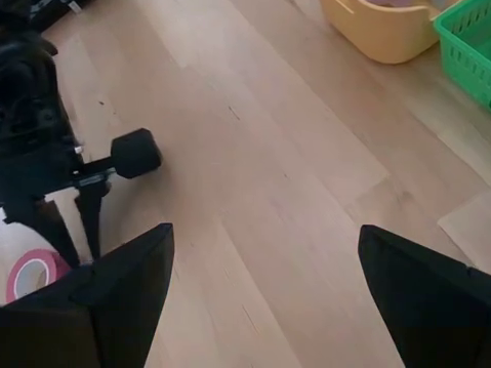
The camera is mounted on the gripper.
Operator: Is the claim 'the yellow bin near (391, 33) is not on the right side of the photo' correct?
Robot: No.
Operator: Which gripper side, right or left, should face the pink tape roll near (40, 267) for a sideways push, as the camera sees it?
Robot: Left.
